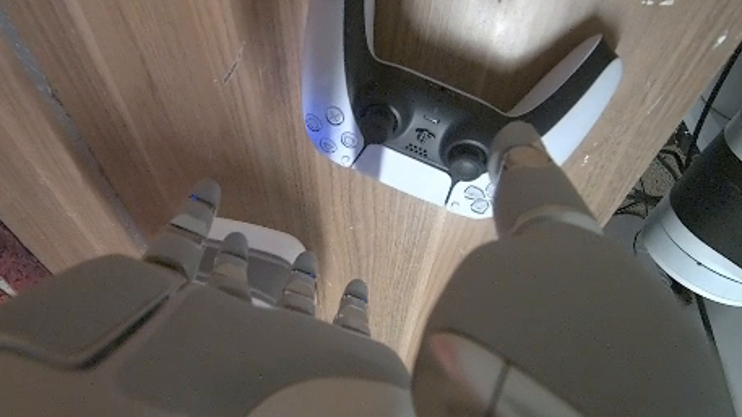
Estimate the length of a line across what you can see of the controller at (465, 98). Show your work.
Actual size: about 14.8 cm
Edge pixels: (306, 29), (575, 146)
Apparent size = sqrt((575 - 306)^2 + (146 - 29)^2) = 293 px
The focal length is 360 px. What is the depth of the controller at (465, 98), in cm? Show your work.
Distance = focal length * actual size / apparent size = 360 * 14.8 / 293 = 18.2 cm
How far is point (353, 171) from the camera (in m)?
0.285
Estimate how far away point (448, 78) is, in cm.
21.5
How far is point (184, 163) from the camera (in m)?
0.336
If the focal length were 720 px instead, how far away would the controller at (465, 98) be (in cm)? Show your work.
Distance = focal length * actual size / apparent size = 720 * 14.8 / 293 = 36.4 cm
